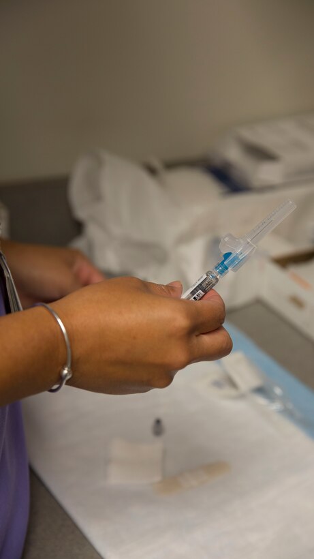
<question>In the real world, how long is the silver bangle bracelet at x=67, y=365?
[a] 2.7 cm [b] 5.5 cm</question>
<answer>b</answer>
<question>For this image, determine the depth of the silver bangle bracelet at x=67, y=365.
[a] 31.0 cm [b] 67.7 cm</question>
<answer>b</answer>
